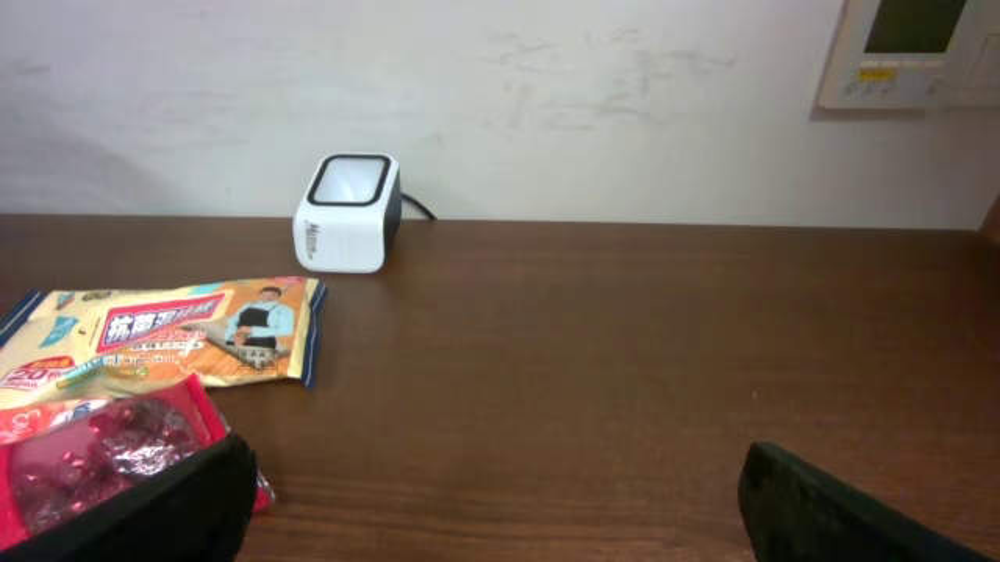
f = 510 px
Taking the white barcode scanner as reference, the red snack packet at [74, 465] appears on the left side in the photo.
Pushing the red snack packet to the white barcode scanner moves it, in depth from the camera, farther
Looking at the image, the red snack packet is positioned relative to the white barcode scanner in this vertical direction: down.
